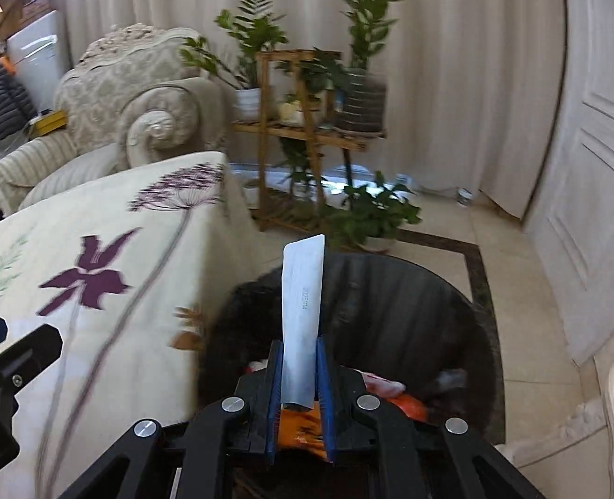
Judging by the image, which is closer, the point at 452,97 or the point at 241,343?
the point at 241,343

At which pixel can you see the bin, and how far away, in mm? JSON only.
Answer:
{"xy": [413, 300], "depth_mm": 291}

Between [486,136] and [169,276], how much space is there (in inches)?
61.81

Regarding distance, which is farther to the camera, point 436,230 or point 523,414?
point 436,230

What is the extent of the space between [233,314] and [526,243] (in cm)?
157.5

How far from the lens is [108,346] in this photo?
145 mm

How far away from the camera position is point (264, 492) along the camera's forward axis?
0.14m

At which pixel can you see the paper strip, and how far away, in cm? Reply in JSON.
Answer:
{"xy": [303, 300], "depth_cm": 13.3}

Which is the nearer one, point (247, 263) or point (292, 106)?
point (247, 263)

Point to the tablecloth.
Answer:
(39, 254)

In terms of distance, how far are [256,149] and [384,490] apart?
1637 millimetres

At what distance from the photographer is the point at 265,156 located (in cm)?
103.9

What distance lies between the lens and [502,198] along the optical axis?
1333 mm

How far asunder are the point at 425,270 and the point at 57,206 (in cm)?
54.5

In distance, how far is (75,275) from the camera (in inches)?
8.00

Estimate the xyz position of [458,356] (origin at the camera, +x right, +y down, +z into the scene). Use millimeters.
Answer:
(157, 106, 252)

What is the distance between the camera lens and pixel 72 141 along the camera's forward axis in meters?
1.21

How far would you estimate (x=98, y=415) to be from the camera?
109 millimetres

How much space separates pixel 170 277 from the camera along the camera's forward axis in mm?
195

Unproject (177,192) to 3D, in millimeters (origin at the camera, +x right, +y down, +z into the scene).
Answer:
(-146, -67, 298)
